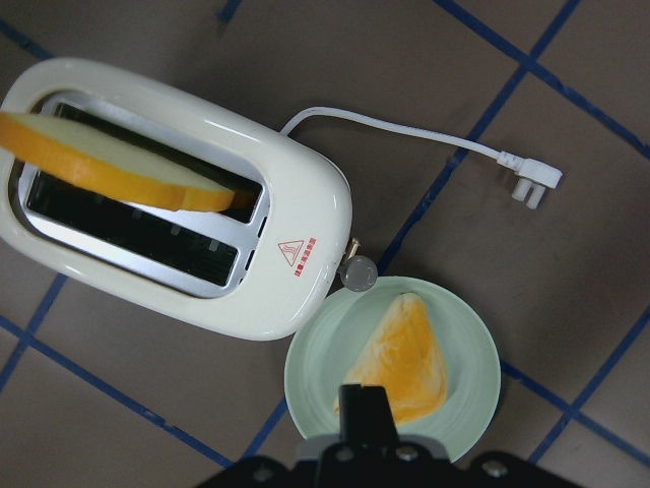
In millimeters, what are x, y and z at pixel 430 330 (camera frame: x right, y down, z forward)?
(90, 76, 414)

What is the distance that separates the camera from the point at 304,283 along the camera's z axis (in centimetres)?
28.1

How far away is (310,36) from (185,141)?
19.7 centimetres

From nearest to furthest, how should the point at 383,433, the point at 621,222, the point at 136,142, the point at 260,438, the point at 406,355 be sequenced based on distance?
1. the point at 383,433
2. the point at 136,142
3. the point at 406,355
4. the point at 621,222
5. the point at 260,438

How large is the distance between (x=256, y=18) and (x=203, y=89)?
7.7cm

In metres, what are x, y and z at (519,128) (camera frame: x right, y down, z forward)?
(0.170, -0.102, 0.418)

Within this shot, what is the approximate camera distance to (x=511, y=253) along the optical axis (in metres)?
0.43

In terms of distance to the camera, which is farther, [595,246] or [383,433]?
[595,246]

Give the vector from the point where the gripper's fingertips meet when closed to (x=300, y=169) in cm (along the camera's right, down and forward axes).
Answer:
(-2.7, -10.1, 11.2)

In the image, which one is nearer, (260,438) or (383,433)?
(383,433)

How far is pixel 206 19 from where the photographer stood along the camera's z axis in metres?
0.41

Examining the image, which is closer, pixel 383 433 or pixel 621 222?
pixel 383 433

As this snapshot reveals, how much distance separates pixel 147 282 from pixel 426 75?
0.29m

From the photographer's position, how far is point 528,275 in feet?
1.43

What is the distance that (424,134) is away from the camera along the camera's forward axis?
417 millimetres

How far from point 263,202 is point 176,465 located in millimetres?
332

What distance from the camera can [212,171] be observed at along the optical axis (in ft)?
1.02

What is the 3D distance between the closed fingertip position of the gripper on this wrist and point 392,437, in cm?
3.9

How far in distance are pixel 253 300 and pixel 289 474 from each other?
0.18m

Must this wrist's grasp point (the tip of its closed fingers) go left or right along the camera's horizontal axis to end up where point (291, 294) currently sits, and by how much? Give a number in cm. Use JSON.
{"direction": "left", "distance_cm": 3.3}

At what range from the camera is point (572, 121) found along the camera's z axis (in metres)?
0.42

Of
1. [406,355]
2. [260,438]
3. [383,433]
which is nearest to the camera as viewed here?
[383,433]

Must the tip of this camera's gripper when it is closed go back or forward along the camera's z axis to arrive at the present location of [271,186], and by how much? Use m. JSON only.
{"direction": "forward", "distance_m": 0.113}

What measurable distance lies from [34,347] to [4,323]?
1.41 inches

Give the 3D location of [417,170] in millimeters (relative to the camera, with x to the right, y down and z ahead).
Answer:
(82, -66, 425)

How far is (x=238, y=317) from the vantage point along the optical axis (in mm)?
285

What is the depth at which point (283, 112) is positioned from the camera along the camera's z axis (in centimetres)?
42.1
